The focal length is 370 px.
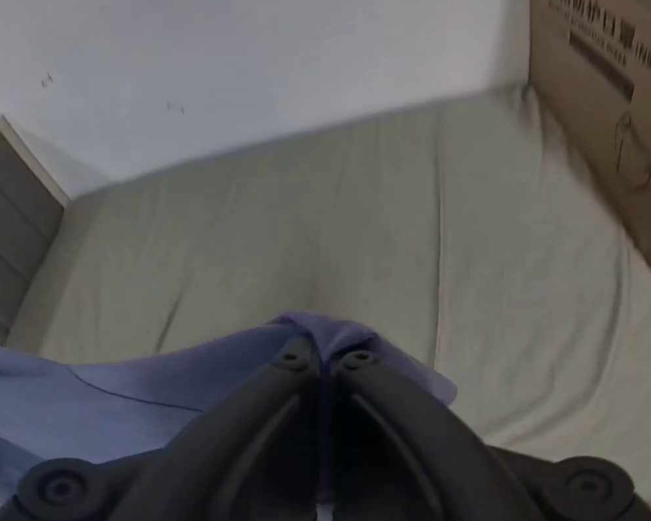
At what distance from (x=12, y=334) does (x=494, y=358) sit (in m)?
1.120

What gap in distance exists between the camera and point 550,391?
0.443 meters

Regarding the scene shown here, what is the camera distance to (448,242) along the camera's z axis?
0.619 meters

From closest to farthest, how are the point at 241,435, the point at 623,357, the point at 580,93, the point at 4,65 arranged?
the point at 241,435
the point at 623,357
the point at 580,93
the point at 4,65

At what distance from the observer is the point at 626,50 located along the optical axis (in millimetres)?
387

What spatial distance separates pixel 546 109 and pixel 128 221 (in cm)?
109.1

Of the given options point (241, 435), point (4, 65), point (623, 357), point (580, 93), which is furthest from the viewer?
point (4, 65)

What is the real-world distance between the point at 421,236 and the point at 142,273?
0.596 m

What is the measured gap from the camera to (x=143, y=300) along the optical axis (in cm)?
73.3

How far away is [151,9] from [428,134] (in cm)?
69.6

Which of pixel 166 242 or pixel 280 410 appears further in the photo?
pixel 166 242

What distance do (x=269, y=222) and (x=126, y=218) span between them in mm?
450

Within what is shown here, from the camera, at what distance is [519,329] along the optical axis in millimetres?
505

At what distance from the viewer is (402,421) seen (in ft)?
0.242

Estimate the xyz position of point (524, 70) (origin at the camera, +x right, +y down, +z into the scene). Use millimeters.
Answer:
(520, -464, 783)

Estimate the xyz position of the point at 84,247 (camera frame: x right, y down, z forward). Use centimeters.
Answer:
(-66.4, -0.8, 90.2)

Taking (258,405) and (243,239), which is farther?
(243,239)

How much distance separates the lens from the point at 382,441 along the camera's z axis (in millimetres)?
76

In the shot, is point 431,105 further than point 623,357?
Yes

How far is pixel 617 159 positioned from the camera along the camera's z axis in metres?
0.515

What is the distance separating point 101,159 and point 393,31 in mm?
917

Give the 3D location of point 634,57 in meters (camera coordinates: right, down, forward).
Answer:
(0.475, -0.273, 0.375)

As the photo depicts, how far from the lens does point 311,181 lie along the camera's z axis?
79.9 cm
